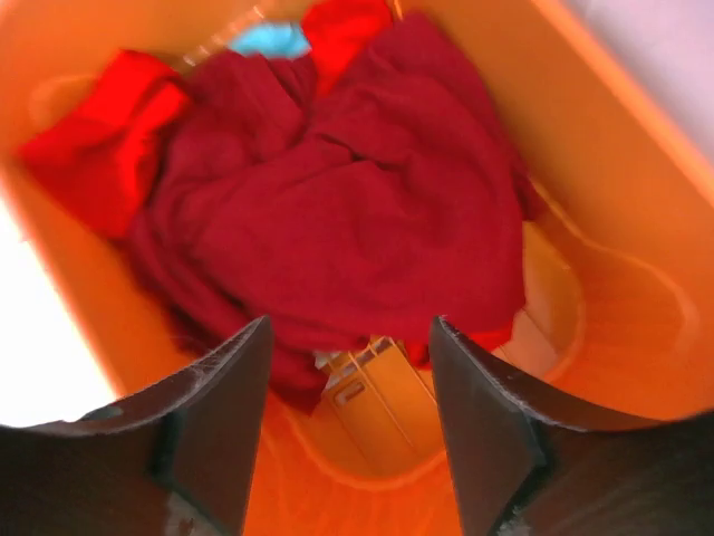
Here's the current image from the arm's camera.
What's the horizontal offset of the cloth at [95, 161] from the tool tip in this view?

Left 6.0 inches.

Tell me the sideways offset of the orange tub at [616, 324] relative to the end effector.

Right 6.6 inches.

Going 5 inches along the direction the fingers point: short of the orange tub at [616, 324] still? (Y/N)

N.

